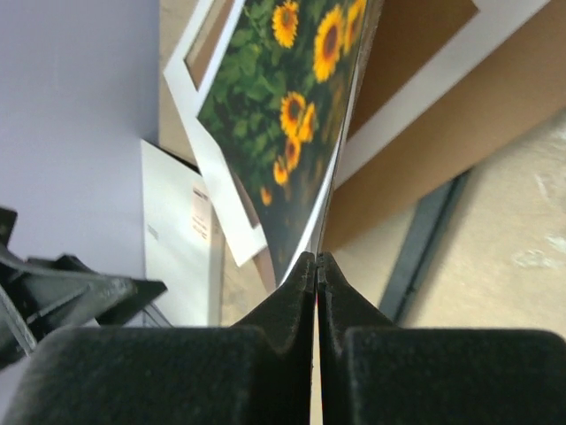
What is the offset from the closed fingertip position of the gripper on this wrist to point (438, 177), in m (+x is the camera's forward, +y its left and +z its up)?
(0.114, -0.097, 0.043)

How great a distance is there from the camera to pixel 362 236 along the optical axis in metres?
0.361

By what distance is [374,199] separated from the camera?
31.0 centimetres

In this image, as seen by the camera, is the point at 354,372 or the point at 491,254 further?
the point at 491,254

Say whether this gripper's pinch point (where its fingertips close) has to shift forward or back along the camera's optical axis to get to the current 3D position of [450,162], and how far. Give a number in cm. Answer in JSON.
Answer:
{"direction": "forward", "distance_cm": 10.6}

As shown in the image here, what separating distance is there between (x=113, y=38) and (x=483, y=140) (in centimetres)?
53.6

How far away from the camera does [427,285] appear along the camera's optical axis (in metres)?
0.319

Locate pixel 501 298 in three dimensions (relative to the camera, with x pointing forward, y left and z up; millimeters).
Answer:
(273, -165, -65)

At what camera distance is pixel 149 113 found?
64.1 cm

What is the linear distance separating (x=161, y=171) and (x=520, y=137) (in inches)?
20.07

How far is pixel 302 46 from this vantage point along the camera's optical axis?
0.345 m

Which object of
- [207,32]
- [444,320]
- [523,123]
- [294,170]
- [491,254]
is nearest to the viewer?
[523,123]

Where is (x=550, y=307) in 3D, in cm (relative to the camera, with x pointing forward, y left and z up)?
(24.9, -18.7, -6.7)

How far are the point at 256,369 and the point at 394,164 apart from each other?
27.4 centimetres

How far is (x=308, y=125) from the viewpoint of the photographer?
0.354 meters

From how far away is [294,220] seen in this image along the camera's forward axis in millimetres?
387

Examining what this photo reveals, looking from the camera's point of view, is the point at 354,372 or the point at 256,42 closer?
the point at 354,372

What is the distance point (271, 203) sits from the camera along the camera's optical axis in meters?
0.412

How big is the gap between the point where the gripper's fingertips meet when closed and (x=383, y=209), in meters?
0.171

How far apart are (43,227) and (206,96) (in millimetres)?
339

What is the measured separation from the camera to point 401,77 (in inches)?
10.82

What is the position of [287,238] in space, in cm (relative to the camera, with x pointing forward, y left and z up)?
(39.9, -0.6, -2.7)

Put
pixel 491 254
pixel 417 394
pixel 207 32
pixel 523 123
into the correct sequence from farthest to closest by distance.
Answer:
pixel 207 32 → pixel 491 254 → pixel 523 123 → pixel 417 394

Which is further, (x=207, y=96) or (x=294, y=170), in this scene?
(x=207, y=96)

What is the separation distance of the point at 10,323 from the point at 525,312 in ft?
1.284

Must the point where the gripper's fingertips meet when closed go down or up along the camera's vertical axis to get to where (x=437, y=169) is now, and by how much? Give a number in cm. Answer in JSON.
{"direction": "up", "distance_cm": 4.8}

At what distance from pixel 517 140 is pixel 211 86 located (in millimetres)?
345
